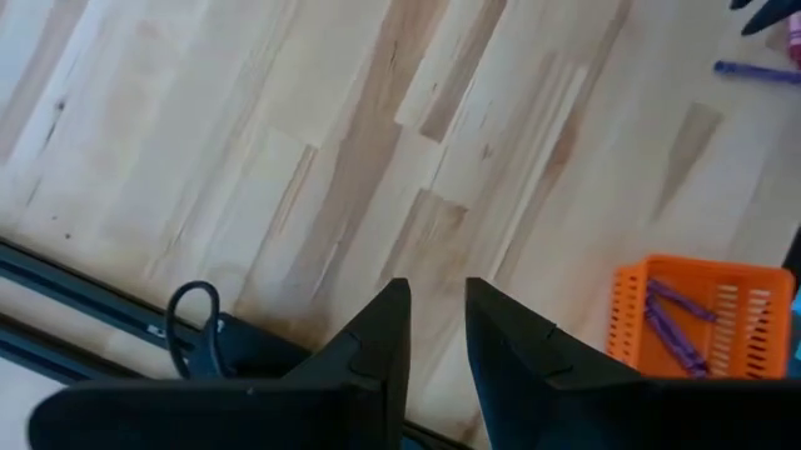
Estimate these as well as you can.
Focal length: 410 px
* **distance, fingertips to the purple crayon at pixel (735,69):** 40.0 centimetres
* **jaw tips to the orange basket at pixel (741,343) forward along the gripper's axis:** 17.3 centimetres
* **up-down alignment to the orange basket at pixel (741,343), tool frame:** down: 13.9 centimetres
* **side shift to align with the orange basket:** right: 25.8 centimetres
